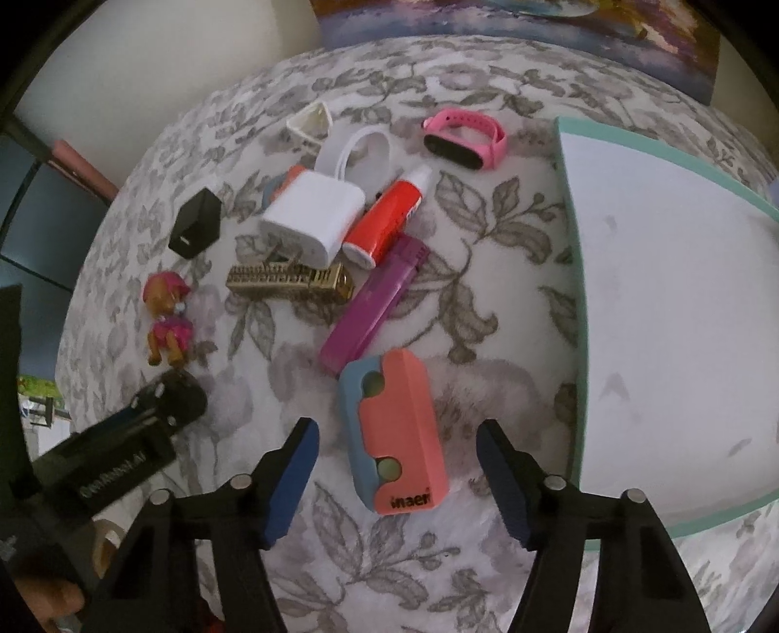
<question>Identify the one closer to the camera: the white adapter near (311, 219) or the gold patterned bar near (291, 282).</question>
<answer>The white adapter.</answer>
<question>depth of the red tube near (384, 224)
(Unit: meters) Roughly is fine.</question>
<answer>0.14 m.</answer>
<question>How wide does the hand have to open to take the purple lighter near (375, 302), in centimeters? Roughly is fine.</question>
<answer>2 cm.</answer>
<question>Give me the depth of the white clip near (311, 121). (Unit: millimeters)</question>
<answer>154 mm.</answer>
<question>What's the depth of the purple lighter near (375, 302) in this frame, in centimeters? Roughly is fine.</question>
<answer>15 cm.</answer>
